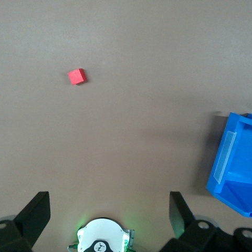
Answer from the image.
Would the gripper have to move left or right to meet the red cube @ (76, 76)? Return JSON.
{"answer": "left"}
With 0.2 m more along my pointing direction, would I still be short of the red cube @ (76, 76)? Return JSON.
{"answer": true}
